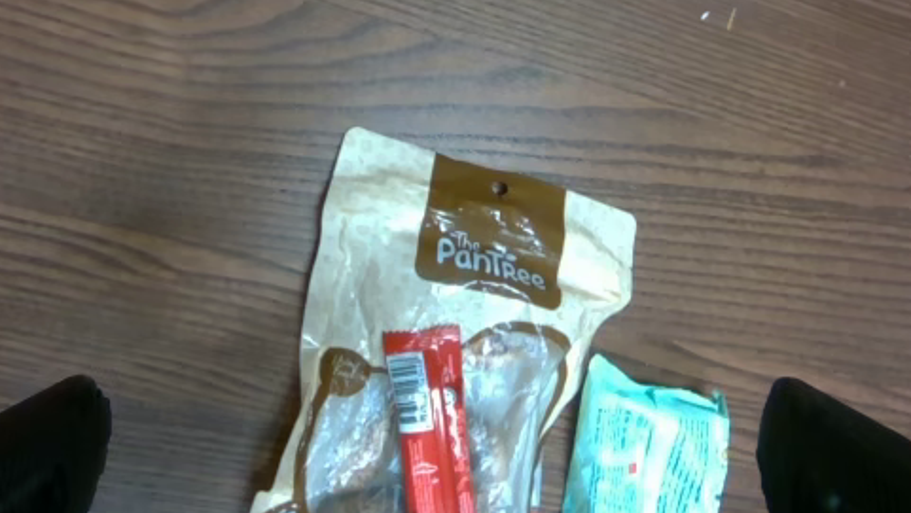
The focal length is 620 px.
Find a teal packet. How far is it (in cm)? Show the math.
Position in the image: (654, 430)
Edge pixels: (575, 443), (727, 469)
Size in pixels = sqrt((727 - 575)^2 + (469 - 443)^2) = 154 px
Physical size: about 7.3 cm
Distance = focal length * physical size / size in pixels = 620 * 7.3 / 154 = 29.4 cm
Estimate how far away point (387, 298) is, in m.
0.27
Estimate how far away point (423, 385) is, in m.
0.26
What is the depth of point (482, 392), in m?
0.27
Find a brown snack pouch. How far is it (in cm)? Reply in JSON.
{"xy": [464, 247], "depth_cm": 27.3}
